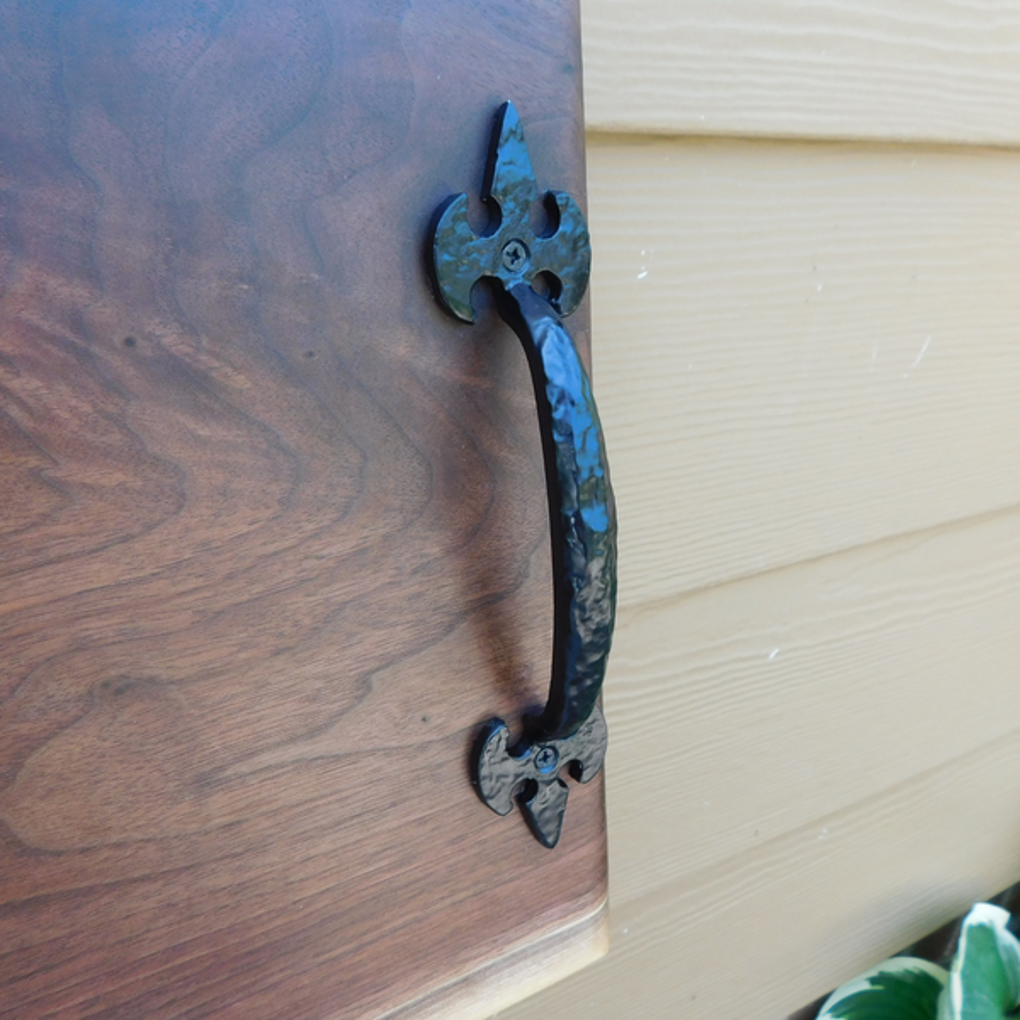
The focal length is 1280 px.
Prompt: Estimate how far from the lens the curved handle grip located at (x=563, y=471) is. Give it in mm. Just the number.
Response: 314

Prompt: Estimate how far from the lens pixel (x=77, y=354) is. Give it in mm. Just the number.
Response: 275

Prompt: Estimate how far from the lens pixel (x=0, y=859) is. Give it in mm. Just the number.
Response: 282

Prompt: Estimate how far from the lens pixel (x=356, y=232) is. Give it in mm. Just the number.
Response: 302

